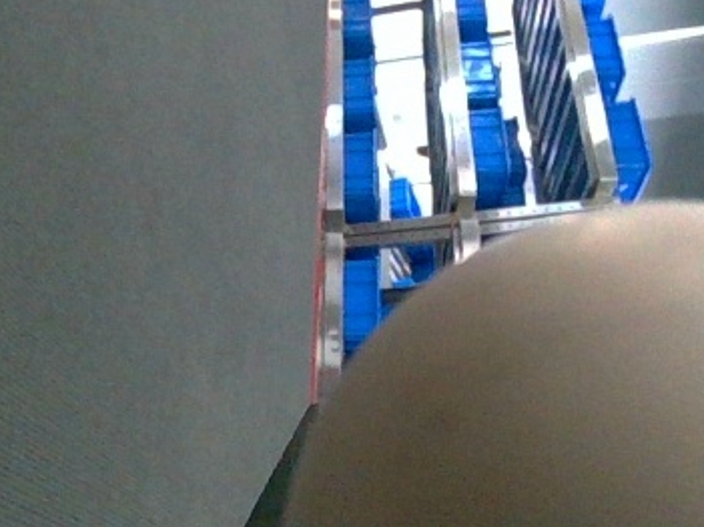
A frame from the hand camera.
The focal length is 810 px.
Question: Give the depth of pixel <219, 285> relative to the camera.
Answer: Around 566 mm.

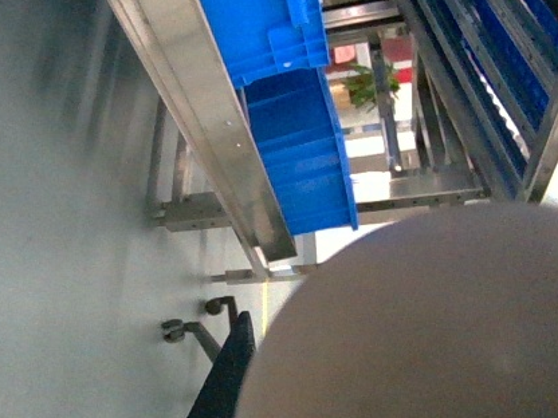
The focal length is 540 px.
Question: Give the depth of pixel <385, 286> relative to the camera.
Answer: Around 87 mm.

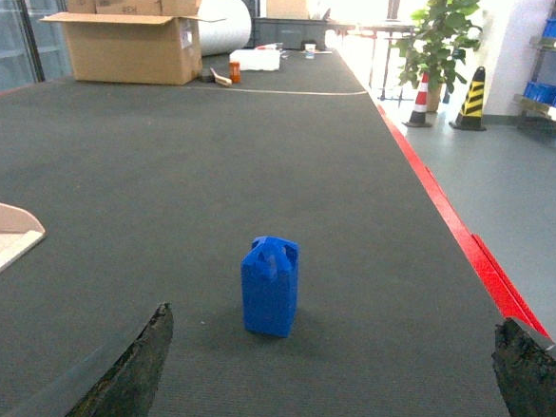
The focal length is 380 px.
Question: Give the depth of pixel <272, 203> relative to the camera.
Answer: Around 618 mm.

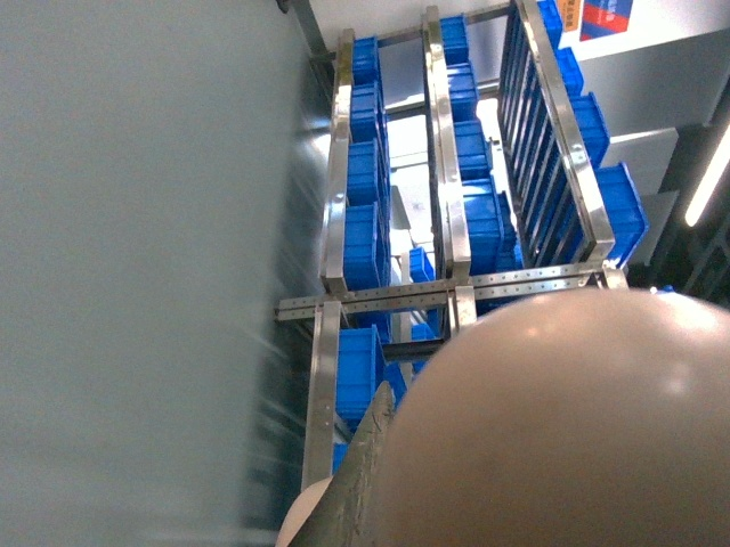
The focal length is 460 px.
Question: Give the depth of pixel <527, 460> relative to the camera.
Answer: Around 61 mm.

